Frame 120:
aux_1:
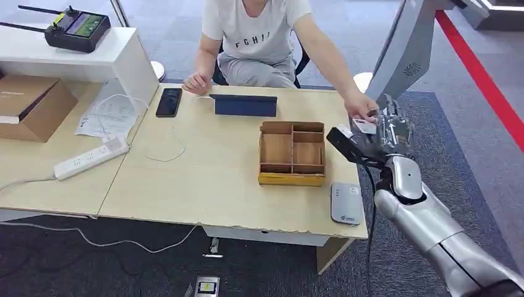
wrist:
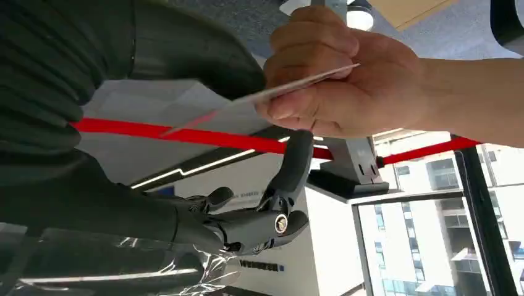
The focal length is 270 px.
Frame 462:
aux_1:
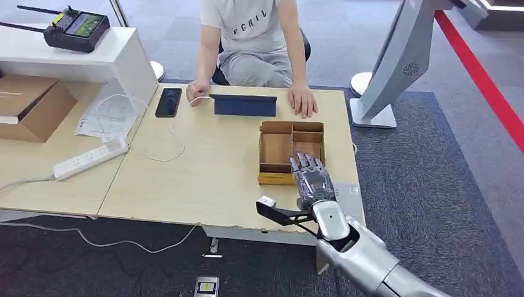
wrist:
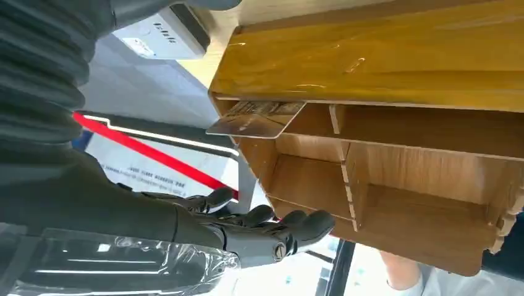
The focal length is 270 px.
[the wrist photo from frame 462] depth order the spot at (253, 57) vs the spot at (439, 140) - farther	the spot at (253, 57)
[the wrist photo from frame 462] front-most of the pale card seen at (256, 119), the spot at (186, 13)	the pale card seen at (256, 119)
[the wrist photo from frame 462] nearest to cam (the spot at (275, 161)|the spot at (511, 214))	the spot at (511, 214)
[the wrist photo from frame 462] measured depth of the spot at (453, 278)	0.71 m
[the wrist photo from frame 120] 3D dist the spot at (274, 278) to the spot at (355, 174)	2.53 m
